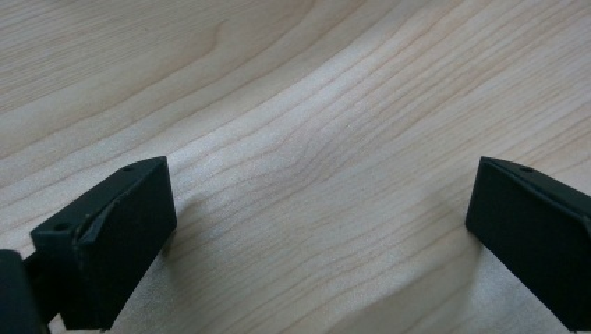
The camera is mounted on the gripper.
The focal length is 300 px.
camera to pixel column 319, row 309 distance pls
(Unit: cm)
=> approx. 11.8 cm
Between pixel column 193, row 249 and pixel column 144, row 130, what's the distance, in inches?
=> approx. 2.6 in
